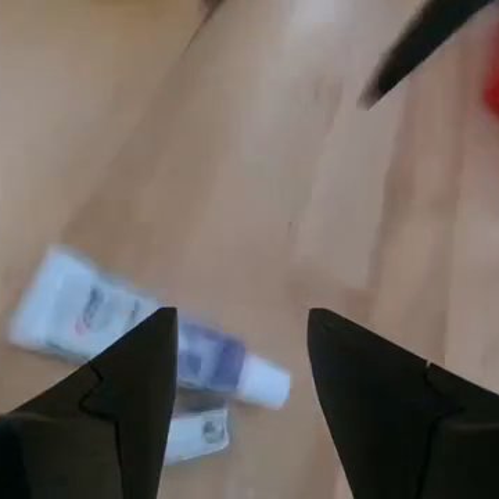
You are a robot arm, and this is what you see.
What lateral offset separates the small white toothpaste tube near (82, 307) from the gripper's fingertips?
5.6 cm left
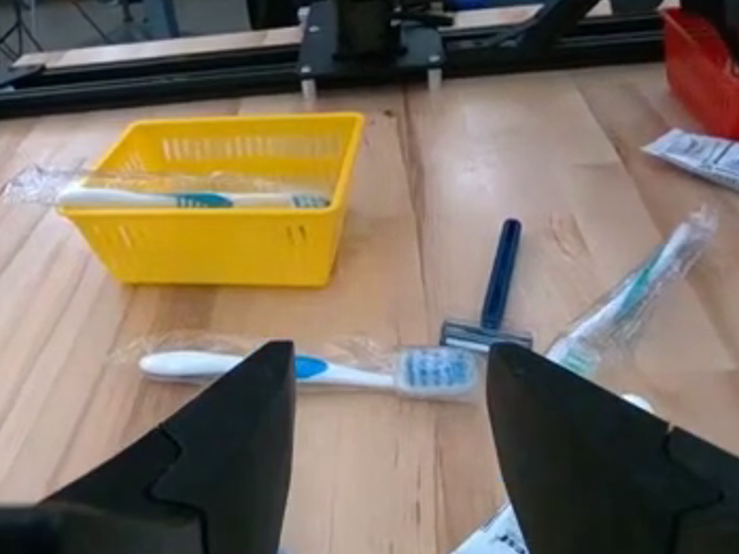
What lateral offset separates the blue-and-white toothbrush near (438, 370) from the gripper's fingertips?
3.5 cm right
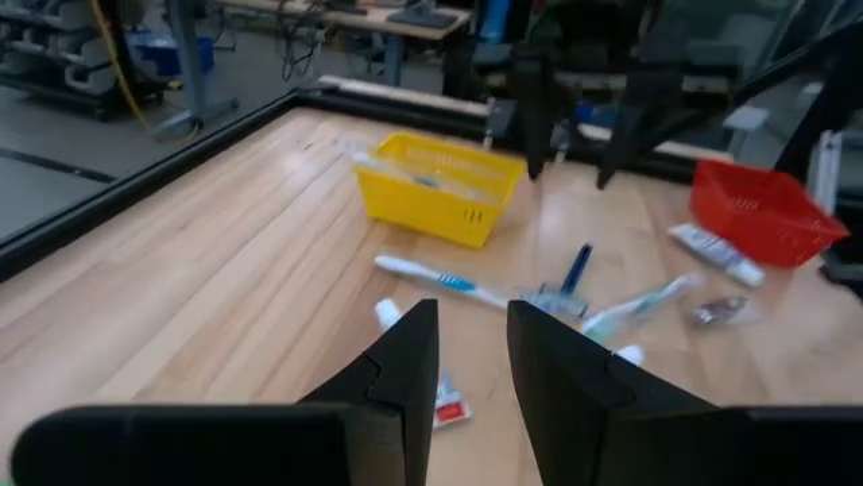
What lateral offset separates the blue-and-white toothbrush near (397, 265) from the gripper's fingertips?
4.4 cm left
